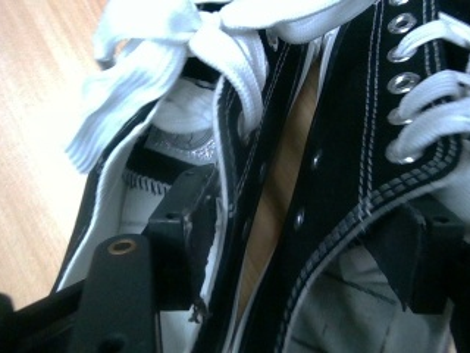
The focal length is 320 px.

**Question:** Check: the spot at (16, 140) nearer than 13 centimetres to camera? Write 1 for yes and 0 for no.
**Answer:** 0

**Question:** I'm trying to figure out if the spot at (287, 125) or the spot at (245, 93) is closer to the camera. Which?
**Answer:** the spot at (245, 93)

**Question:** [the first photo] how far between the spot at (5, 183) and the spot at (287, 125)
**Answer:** 14.9 centimetres

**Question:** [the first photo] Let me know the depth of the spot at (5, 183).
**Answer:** 17.3 centimetres

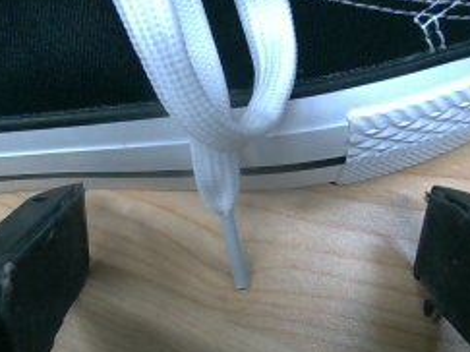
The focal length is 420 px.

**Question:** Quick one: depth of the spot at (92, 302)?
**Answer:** 9.7 centimetres

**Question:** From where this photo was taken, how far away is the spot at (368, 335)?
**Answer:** 9.6 centimetres

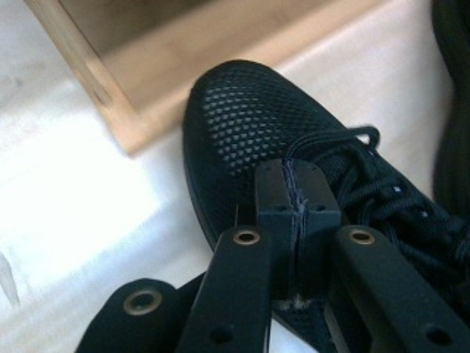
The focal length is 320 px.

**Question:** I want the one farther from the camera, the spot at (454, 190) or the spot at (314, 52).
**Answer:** the spot at (314, 52)

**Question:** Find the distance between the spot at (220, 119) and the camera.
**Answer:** 16.4 centimetres

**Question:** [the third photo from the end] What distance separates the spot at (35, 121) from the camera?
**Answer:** 17.9 centimetres

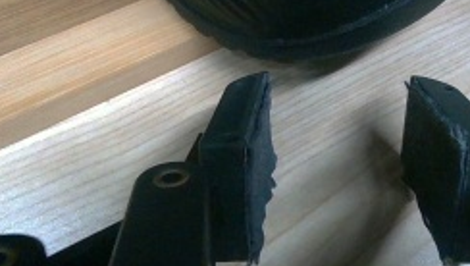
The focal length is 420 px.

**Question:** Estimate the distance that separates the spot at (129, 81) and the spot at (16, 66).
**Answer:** 2.8 centimetres

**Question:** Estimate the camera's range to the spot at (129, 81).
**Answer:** 12.0 centimetres

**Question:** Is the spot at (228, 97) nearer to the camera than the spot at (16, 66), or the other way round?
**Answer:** the spot at (228, 97)

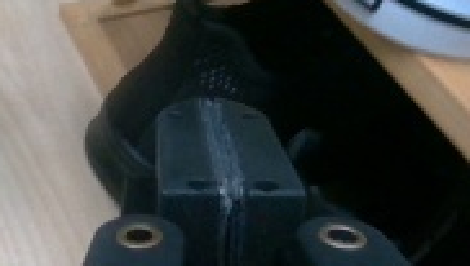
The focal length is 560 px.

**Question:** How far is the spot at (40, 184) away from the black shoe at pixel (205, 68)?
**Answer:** 13.1 centimetres

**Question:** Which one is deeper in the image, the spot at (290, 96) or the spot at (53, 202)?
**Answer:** the spot at (53, 202)

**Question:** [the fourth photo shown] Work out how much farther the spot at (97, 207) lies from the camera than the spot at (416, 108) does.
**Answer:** 2.8 centimetres

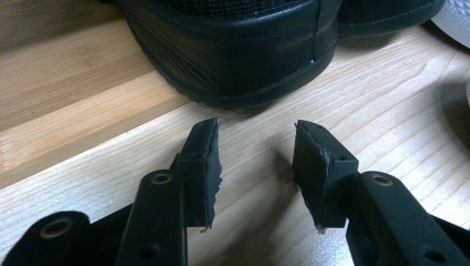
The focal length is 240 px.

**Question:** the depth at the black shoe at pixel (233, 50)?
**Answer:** 8.1 centimetres

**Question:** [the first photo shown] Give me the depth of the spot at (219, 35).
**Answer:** 8.3 centimetres

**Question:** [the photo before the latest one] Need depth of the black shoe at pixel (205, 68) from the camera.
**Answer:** 23.4 centimetres

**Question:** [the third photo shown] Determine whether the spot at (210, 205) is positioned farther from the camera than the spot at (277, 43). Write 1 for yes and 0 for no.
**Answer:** 0

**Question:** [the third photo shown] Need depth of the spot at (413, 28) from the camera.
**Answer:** 24.9 centimetres

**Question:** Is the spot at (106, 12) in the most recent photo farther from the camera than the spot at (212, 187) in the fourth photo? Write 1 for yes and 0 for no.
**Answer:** 1

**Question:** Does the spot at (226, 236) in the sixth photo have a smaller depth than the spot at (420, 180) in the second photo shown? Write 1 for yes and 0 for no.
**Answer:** 1

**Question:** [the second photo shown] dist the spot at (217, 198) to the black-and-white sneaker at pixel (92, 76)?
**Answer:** 3.6 centimetres

